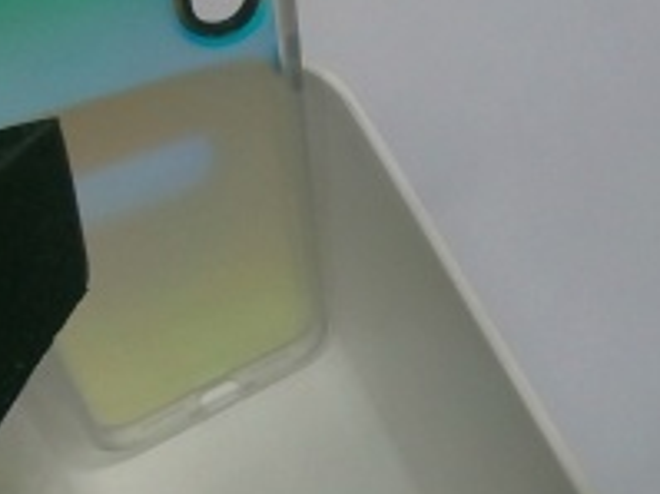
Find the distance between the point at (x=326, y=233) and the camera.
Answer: 7.8 inches
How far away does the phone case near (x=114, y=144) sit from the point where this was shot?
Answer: 6.2 inches
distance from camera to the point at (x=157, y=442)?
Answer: 8.5 inches
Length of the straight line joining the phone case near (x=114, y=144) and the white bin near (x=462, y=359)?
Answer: 3.5 inches
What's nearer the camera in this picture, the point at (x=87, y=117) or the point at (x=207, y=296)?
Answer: the point at (x=87, y=117)
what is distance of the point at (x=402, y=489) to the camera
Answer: 8.5 inches
